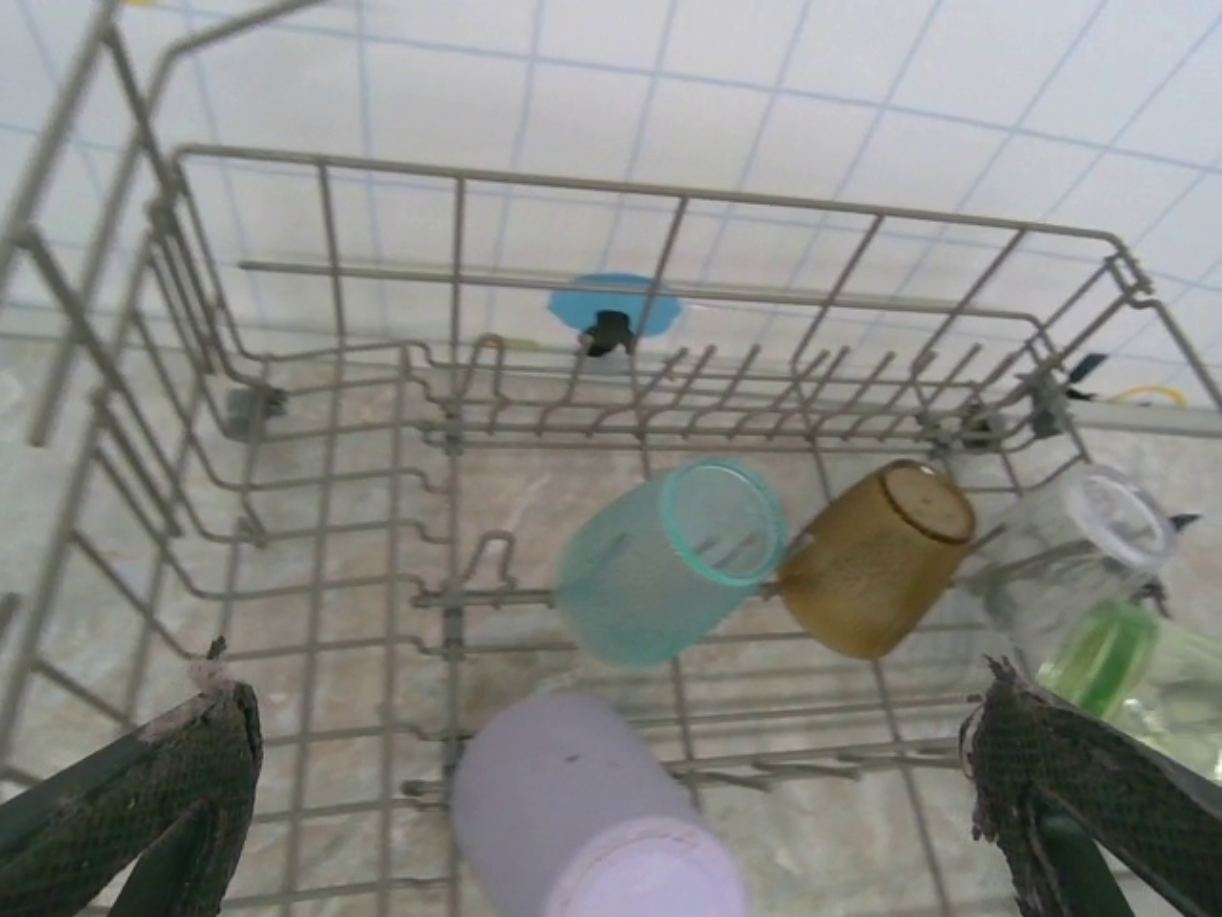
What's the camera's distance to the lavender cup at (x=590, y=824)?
~206 millimeters
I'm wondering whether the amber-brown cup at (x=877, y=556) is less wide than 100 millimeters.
Yes
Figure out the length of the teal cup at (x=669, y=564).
~110 millimeters
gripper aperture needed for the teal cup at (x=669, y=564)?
~64 millimeters
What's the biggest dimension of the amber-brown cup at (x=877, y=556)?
~97 millimeters
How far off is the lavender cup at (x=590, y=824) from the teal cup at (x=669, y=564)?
~102 millimeters
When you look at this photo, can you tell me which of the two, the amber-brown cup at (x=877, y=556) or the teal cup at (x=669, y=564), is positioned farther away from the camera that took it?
The amber-brown cup
